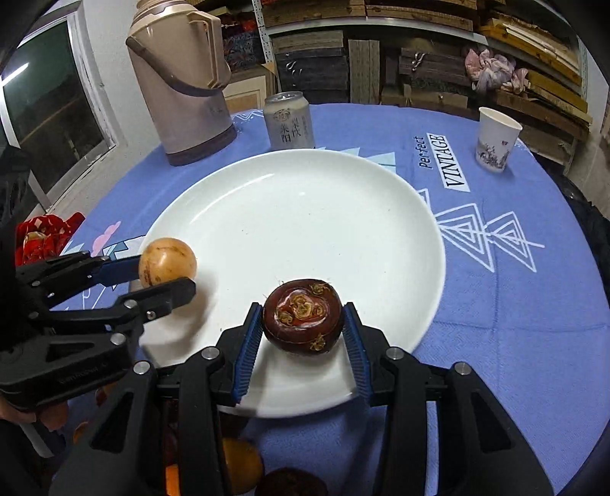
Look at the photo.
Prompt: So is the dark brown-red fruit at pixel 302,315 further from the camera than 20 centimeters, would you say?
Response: no

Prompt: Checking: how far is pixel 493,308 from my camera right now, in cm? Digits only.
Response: 13.4

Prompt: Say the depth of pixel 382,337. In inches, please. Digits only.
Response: 3.4

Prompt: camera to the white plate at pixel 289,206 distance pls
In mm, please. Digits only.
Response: 234

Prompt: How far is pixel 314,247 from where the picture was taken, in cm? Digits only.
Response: 19.7

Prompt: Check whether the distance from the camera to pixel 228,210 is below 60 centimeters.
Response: yes

